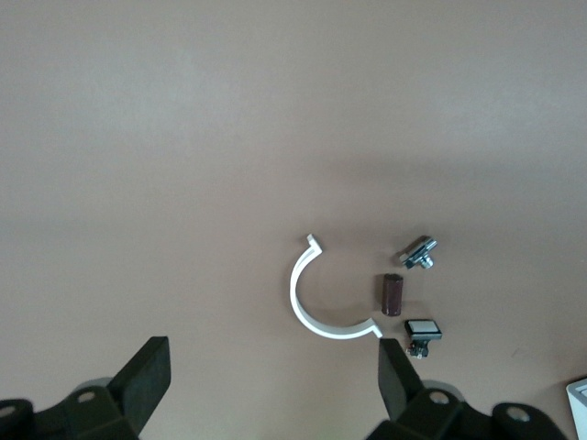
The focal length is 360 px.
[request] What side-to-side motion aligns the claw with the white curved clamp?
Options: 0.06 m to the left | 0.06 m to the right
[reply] 0.06 m to the right
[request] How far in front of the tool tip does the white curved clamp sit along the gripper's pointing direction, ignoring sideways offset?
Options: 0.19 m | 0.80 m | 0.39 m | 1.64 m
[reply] 0.39 m
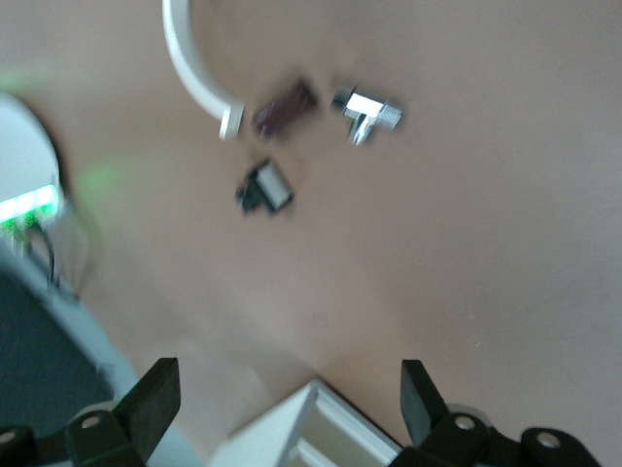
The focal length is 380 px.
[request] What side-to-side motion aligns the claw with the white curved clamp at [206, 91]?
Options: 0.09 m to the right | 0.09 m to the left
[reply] 0.09 m to the left
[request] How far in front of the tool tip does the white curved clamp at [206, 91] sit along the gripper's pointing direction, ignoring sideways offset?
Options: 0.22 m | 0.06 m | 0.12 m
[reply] 0.22 m
